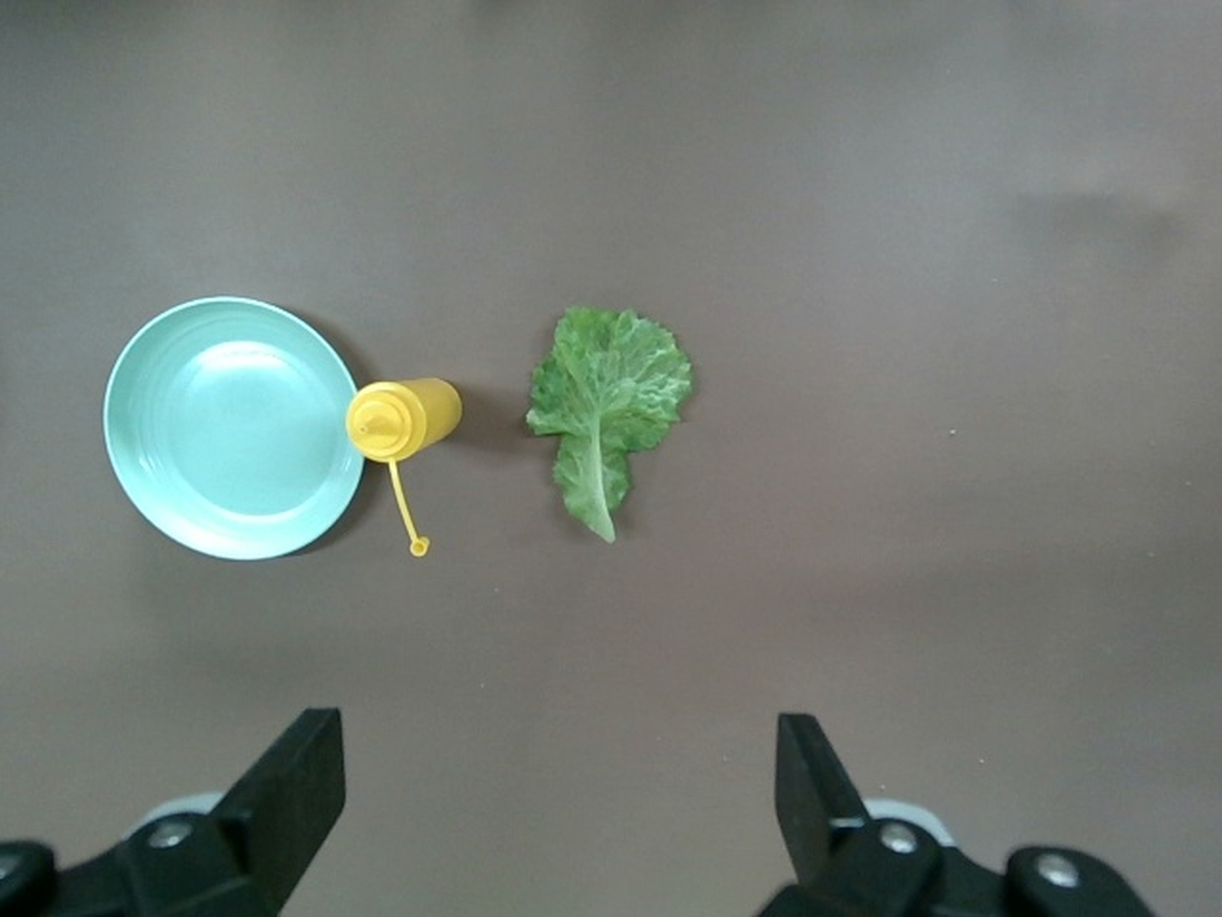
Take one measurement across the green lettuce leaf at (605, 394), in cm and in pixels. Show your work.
True span ≈ 14.2 cm
Edges: (557, 484), (646, 319)
Span in the image = √((646 - 557)² + (484 - 319)²) = 187 px
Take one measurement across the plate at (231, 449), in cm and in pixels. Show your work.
True span ≈ 19.6 cm
Edges: (217, 299), (245, 558)
Span in the image = √((245 - 217)² + (558 - 299)²) = 261 px
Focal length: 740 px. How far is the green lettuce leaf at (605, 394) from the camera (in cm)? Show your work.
Distance = focal length × true span / span in the image = 740 × 14.2 / 187 = 56.2 cm
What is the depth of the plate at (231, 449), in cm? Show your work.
Distance = focal length × true span / span in the image = 740 × 19.6 / 261 = 55.6 cm
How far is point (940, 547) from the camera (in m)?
0.59
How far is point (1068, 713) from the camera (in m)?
0.61
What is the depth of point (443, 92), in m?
0.54
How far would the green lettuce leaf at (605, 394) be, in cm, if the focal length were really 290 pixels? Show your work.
Distance = focal length × true span / span in the image = 290 × 14.2 / 187 = 22.0 cm
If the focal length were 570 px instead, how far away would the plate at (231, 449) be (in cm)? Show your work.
Distance = focal length × true span / span in the image = 570 × 19.6 / 261 = 42.8 cm
